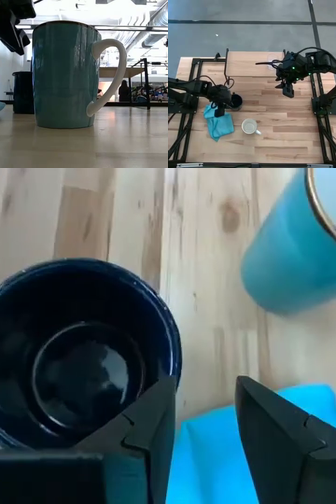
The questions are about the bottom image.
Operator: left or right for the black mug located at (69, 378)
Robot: left
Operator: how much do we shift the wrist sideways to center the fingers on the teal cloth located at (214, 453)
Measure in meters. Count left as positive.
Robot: -0.012
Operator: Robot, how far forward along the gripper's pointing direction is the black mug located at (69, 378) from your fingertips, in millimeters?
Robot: 74
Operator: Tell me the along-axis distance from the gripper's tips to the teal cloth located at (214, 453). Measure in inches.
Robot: 3.0
